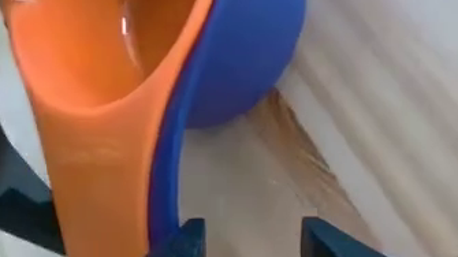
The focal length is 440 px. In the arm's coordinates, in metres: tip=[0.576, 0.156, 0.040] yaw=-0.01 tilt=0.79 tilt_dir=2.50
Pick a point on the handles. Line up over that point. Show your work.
Handles: at (129, 207)
Going straight down, the gripper lands at: (323, 226)
Offset right in the image ~ -0.025 m
Offset up in the image ~ 0.007 m
Image right, in the arm's axes = (cos(yaw), sin(yaw)) = (cos(-0.01), sin(-0.01)) = (1.000, -0.010)
Image up, in the arm's axes = (-sin(yaw), cos(yaw)) = (0.010, 1.000)
Move = offset right * image right + offset up * image up = -0.025 * (1.000, -0.010) + 0.007 * (0.010, 1.000) = (-0.025, 0.007) m
Target = tip + move = (0.576, 0.156) + (-0.025, 0.007) = (0.551, 0.163) m
Distance to move = sqrt((-0.025)**2 + 0.007**2) = 0.026 m
Already lined up (within 0.02 m)? 0.026 >= 0.02, so no
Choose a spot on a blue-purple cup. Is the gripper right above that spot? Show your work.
Blue-purple cup: at (256, 8)
Going straight down, the gripper lands at: (323, 226)
Offset right in the image ~ 0.001 m
Offset up in the image ~ 0.056 m
Image right, in the arm's axes = (cos(yaw), sin(yaw)) = (cos(-0.01), sin(-0.01)) = (1.000, -0.010)
Image up, in the arm's axes = (-sin(yaw), cos(yaw)) = (0.010, 1.000)
Move = offset right * image right + offset up * image up = 0.001 * (1.000, -0.010) + 0.056 * (0.010, 1.000) = (0.002, 0.056) m
Target = tip + move = (0.576, 0.156) + (0.002, 0.056) = (0.578, 0.212) m
Distance to move = sqrt(0.002**2 + 0.056**2) = 0.056 m
Lined up (within 0.02 m)? 0.056 >= 0.02, so no
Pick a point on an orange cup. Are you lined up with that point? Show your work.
Orange cup: at (112, 22)
Going straight down, the gripper lands at: (323, 226)
Offset right in the image ~ -0.065 m
Offset up in the image ~ 0.070 m
Image right, in the arm's axes = (cos(yaw), sin(yaw)) = (cos(-0.01), sin(-0.01)) = (1.000, -0.010)
Image up, in the arm's axes = (-sin(yaw), cos(yaw)) = (0.010, 1.000)
Move = offset right * image right + offset up * image up = -0.065 * (1.000, -0.010) + 0.070 * (0.010, 1.000) = (-0.064, 0.071) m
Target = tip + move = (0.576, 0.156) + (-0.064, 0.071) = (0.512, 0.227) m
Distance to move = sqrt((-0.064)**2 + 0.071**2) = 0.096 m
Lined up (within 0.02 m)? 0.096 >= 0.02, so no
